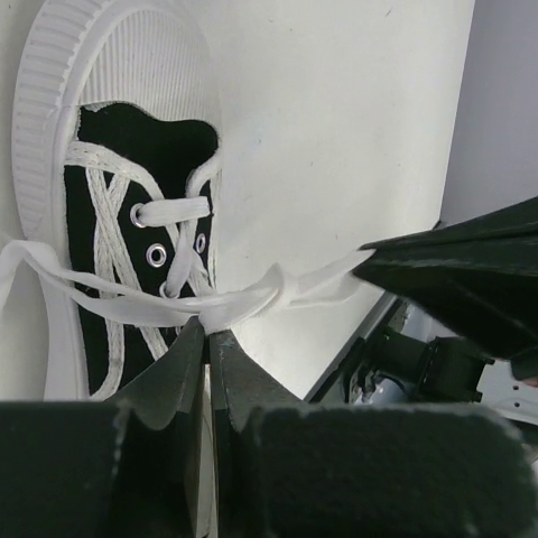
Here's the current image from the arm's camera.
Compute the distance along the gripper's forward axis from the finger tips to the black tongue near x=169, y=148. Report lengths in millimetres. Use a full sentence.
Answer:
To be level with the black tongue near x=169, y=148, the gripper must still advance 67 mm.
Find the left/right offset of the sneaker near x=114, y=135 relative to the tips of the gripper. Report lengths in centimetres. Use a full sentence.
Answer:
Relative to the jaws, the side-to-side position of the sneaker near x=114, y=135 is 3.2 cm to the left.
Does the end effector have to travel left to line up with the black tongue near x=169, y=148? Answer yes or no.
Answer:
yes
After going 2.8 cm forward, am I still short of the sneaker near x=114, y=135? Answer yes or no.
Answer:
yes
